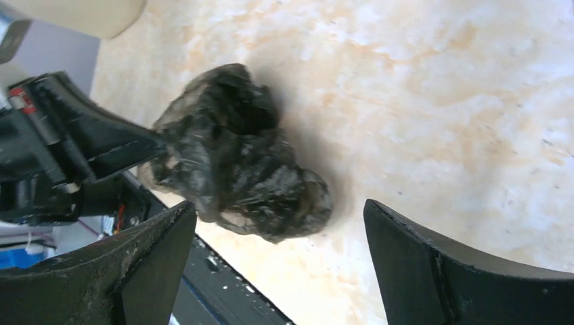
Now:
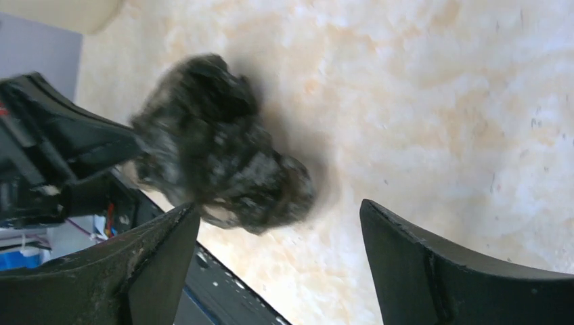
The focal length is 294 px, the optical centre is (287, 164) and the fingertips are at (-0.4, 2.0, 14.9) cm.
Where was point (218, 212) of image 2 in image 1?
[236, 218]
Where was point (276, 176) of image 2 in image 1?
[295, 189]
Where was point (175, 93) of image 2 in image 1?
[204, 103]
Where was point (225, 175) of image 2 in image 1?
[246, 184]
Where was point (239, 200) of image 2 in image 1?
[258, 208]
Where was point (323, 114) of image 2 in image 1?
[340, 126]
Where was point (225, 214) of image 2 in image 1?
[242, 220]
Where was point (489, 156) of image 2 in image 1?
[502, 172]
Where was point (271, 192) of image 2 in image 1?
[290, 203]
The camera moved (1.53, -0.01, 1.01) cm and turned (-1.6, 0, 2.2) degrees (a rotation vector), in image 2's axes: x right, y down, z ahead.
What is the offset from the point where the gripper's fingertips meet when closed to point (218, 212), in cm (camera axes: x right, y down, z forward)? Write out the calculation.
Match in image 1: (236, 218)
Lens distortion: small
With the camera's turn undone = (236, 218) rotated by (1.6, 0, -2.2) degrees = (238, 211)
Disparity in x = 238 - 218 = 20 px
Pixels from centre = 238 - 287 = -49 px
Depth = (focal length * move right - pixels from centre * move ahead) / disparity = (294 * 1.53 - (-49) * 1.01) / 20 = (449.82 - (-49.49)) / 20 = 499.31 / 20 = 25.0 cm
Right of the camera = (x - centre x) * depth / focal length = (218 - 287) * 25.0 / 294 = -5.9 cm
Down from the camera = (y - centre y) * depth / focal length = (212 - 164) * 25.0 / 294 = 4.1 cm
From the fingertips = (right, down, depth) - fingertips = (-5.9, 4.1, 25.0) - (-0.4, 2.0, 14.9) = (-5.5, 2.1, 10.1) cm
Between the fingers? no
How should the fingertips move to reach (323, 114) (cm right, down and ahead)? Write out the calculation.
Match in image 1: (340, 126)
Lens distortion: small
With the camera's turn undone = (340, 126) rotated by (1.6, 0, -2.2) degrees = (339, 116)
Disparity in x = 339 - 323 = 16 px
Pixels from centre = 339 - 287 = 52 px
Depth = (focal length * move right - pixels from centre * move ahead) / disparity = (294 * 1.53 - 52 * 1.01) / 16 = (449.82 - 52.52) / 16 = 397.3 / 16 = 24.8 cm
Right of the camera = (x - centre x) * depth / focal length = (323 - 287) * 24.8 / 294 = 3.0 cm
Down from the camera = (y - centre y) * depth / focal length = (114 - 164) * 24.8 / 294 = -4.2 cm
From the fingertips = (right, down, depth) - fingertips = (3.0, -4.2, 24.8) - (-0.4, 2.0, 14.9) = (3.4, -6.2, 9.9) cm
Between the fingers? no
